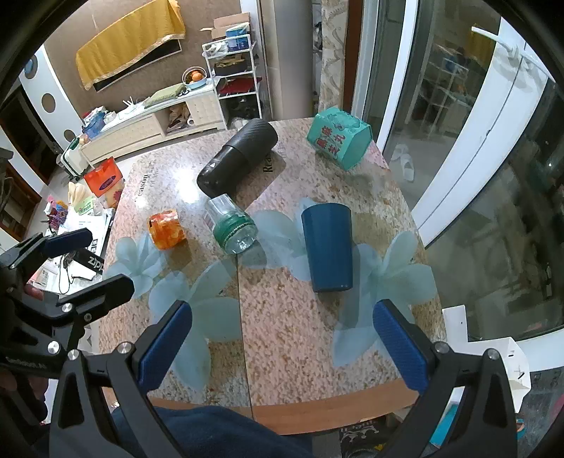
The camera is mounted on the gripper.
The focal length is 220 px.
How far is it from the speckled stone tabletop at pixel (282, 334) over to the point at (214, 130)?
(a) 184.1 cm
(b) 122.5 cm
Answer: (a)
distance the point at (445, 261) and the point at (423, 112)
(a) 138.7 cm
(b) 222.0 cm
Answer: (a)
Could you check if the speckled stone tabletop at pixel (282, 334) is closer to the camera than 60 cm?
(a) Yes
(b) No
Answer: (a)
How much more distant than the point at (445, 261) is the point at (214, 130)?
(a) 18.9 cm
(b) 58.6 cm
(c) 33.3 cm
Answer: (b)
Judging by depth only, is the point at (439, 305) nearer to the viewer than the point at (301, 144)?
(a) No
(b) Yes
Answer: (b)
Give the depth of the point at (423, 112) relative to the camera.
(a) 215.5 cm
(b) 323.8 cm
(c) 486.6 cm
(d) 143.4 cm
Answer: (d)
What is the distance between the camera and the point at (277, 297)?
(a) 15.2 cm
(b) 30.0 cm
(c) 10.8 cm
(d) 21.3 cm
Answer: (b)
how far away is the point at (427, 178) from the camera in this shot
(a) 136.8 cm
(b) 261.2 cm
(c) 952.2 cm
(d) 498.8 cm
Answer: (a)
